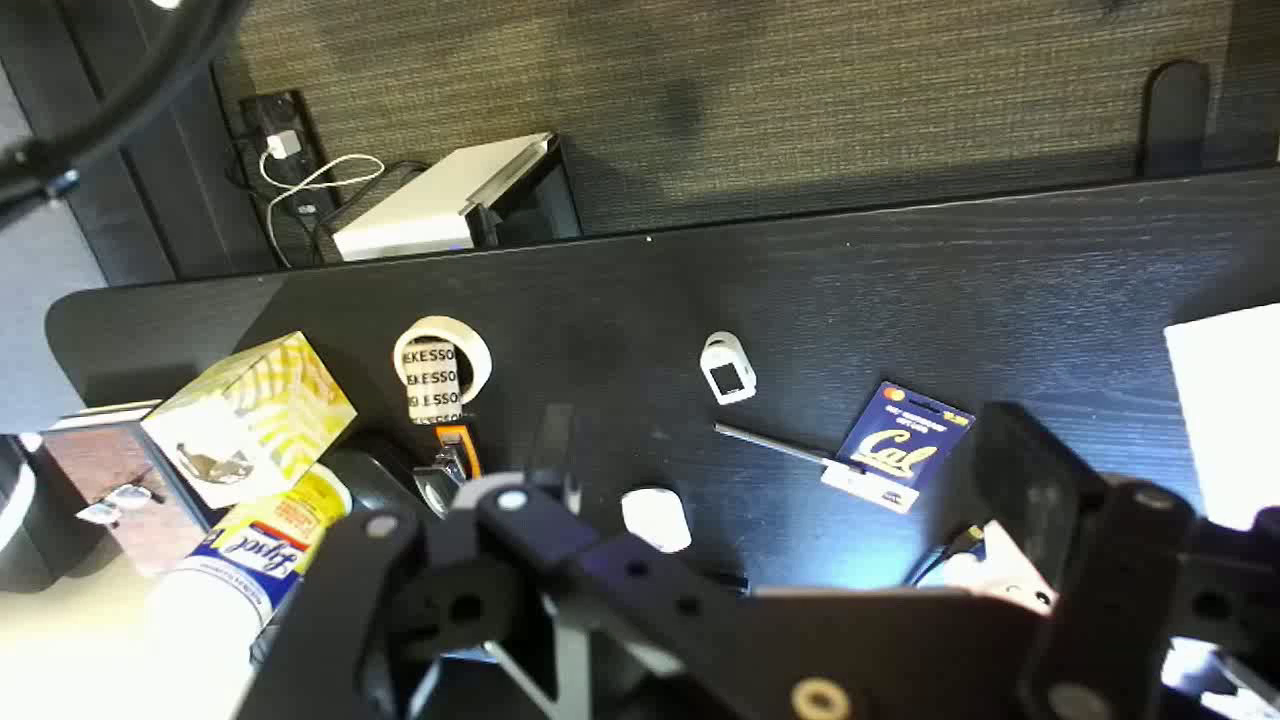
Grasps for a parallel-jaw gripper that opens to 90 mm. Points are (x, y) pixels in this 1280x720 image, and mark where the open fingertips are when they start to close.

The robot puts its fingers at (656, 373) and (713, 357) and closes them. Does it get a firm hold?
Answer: No

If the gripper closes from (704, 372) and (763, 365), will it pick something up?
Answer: Yes

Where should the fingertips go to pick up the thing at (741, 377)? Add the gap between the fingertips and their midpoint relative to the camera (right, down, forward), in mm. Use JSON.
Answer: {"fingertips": [[688, 350], [773, 366]], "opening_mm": 80, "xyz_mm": [82, -4, 690]}

